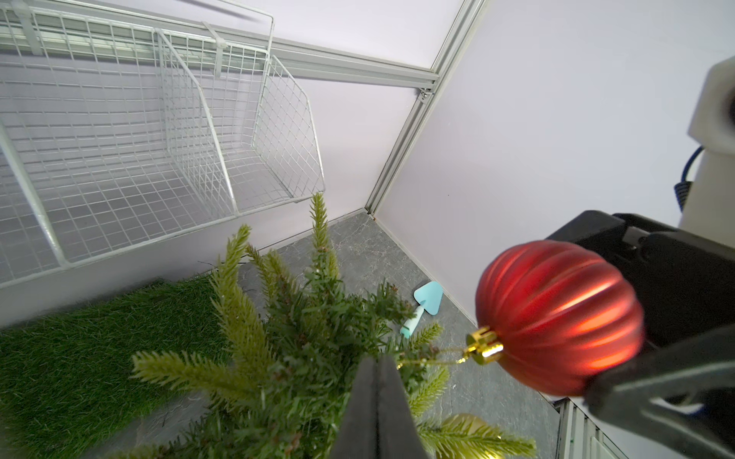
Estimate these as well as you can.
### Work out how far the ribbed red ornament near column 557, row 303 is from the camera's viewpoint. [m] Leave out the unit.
0.086

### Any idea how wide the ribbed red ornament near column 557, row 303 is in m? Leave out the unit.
0.048

